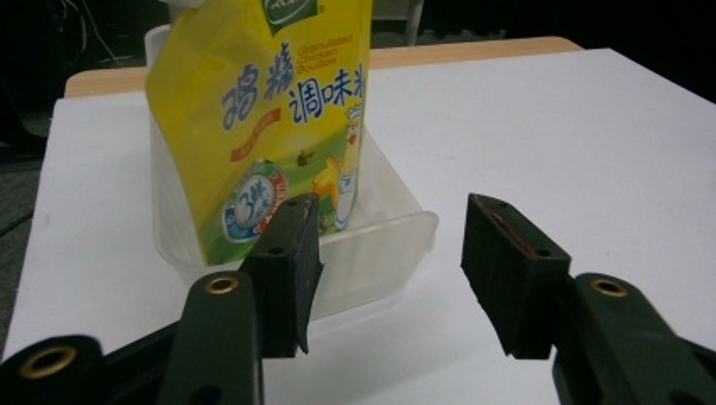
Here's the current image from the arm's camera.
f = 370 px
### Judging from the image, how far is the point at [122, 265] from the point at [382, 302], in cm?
Around 17.2 centimeters, point to point.

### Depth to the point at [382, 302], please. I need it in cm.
It's roughly 24.1 centimeters from the lens.

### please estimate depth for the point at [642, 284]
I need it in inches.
The point at [642, 284] sits about 10.9 inches away.

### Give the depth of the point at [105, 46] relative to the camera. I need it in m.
That's 1.549 meters.

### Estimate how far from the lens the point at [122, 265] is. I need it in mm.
About 238 millimeters from the camera.

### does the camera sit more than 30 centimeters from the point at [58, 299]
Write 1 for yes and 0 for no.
0

